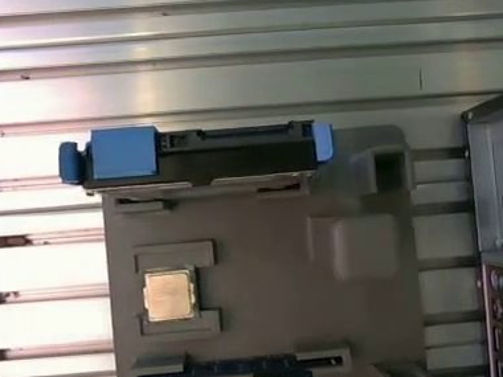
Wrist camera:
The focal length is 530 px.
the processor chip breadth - 35 mm
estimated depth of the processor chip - 354 mm
